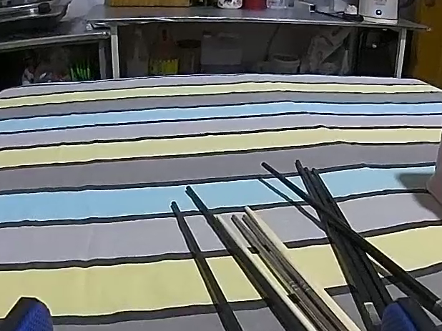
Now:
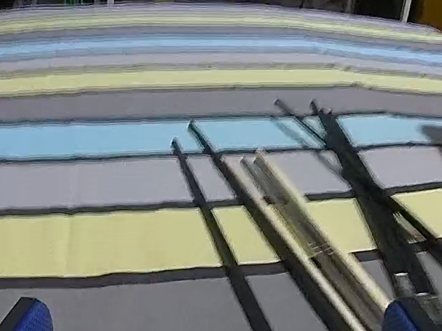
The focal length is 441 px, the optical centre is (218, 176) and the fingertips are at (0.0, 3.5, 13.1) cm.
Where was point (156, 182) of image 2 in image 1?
[158, 238]
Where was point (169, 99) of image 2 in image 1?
[169, 166]
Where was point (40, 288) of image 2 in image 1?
[61, 325]
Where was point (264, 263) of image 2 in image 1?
[249, 300]
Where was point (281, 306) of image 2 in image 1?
out of view
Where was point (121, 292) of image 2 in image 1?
[130, 326]
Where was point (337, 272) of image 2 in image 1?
[312, 305]
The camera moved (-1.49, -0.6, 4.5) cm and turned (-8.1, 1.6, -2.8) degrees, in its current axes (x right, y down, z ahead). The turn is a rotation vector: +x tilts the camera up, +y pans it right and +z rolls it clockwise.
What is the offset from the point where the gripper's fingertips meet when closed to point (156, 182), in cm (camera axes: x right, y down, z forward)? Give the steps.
Same point in image 1: (158, 238)
Lens distortion: too large to triangulate
Estimated depth: about 26.7 cm
Right of the camera = (x - centre x) * depth / focal length = (156 - 218) * 26.7 / 441 = -3.8 cm
Down from the camera = (y - centre y) * depth / focal length = (182 - 176) * 26.7 / 441 = 0.4 cm
Offset = (right, down, depth) - fingertips = (-3.8, 0.4, 26.7) - (0.0, 3.5, 13.1) = (-3.8, -3.1, 13.6) cm
Between the fingers? no
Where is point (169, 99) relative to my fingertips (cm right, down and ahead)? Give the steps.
Same point in image 1: (169, 166)
Lens distortion: small
Corrected for the turn = (169, 166) rotated by (8.1, -1.6, 2.8) degrees = (158, 100)
Shift in x = 158 - 169 = -11 px
Pixels from centre = 158 - 218 = -60 px
Depth = (focal length * move right - pixels from centre * move ahead) / shift = (441 * (-1.49) - (-60) * 4.5) / (-11) = (-657.09 - (-270)) / (-11) = -387.09 / (-11) = 35.2 cm
Right of the camera: about -4.0 cm
Down from the camera: about -6.3 cm
Offset = (right, down, depth) - fingertips = (-4.0, -6.3, 35.2) - (0.0, 3.5, 13.1) = (-4.0, -9.8, 22.1) cm
Between the fingers? no
